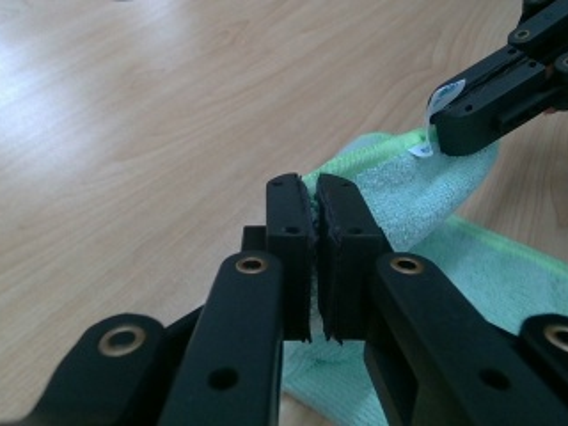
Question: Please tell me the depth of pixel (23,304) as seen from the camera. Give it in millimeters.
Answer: 175 millimeters or so.

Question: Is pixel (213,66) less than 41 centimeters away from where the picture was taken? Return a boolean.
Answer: true

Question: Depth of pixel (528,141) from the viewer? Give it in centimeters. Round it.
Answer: 26 centimeters from the camera.

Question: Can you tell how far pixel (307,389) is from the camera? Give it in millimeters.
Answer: That's 154 millimeters.

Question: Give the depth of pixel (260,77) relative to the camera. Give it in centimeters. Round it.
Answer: Its depth is about 29 centimeters.

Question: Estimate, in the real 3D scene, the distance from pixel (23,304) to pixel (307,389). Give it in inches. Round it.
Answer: Straight line: 5 inches.

